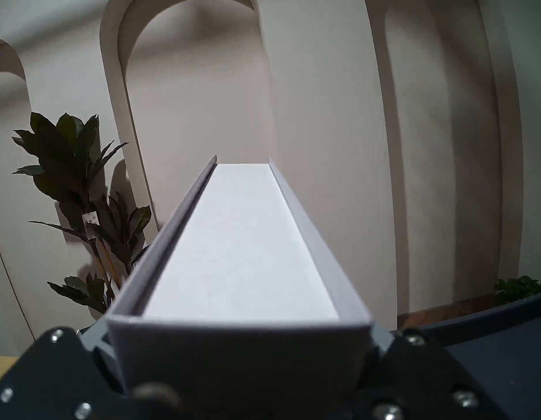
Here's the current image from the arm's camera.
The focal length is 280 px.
The camera depth at point x=17, y=294 is 172 cm.
Going straight from point x=203, y=356 to point x=230, y=154 covers 152 cm.
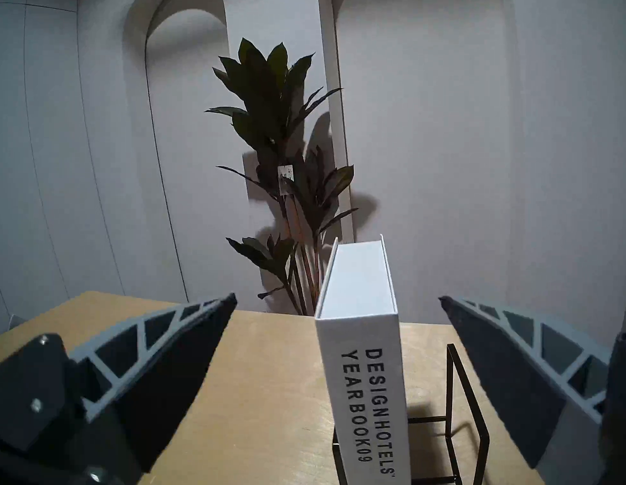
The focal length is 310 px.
The camera depth at point x=384, y=432 is 19 cm.
Going straight from point x=194, y=439 to point x=384, y=432 covers 33 cm.
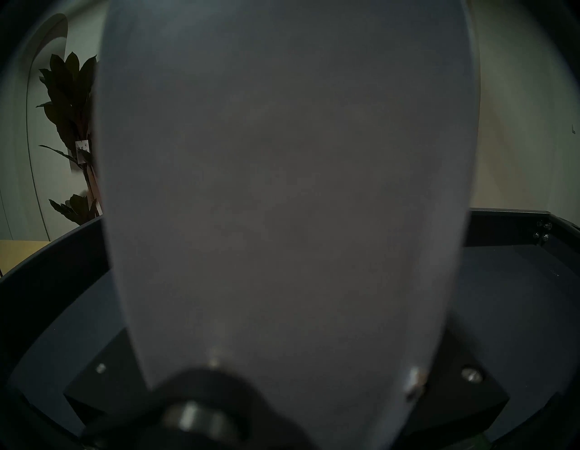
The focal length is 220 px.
The camera depth at point x=98, y=309 is 19 cm.
Going straight from point x=85, y=266 to point x=489, y=262 covers 49 cm.
